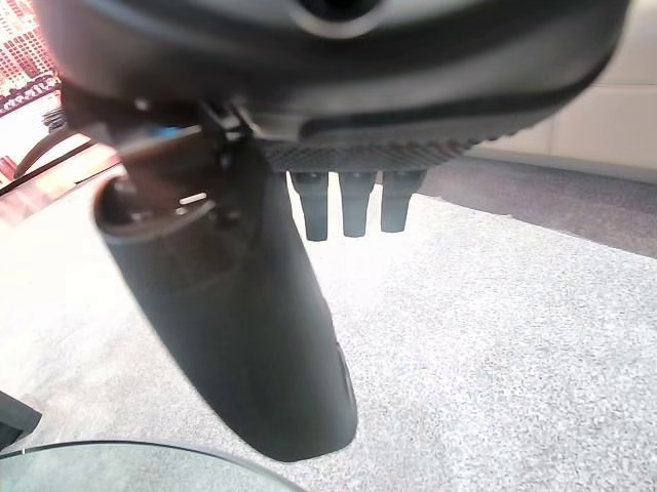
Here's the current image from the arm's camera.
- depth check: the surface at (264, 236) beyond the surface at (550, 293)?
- no
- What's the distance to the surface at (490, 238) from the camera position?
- around 61.7 centimeters
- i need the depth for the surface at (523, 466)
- around 35.0 centimeters
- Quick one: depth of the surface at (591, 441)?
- around 33.8 centimeters
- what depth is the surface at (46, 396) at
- around 81.9 centimeters
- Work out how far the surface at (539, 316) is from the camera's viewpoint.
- around 47.0 centimeters
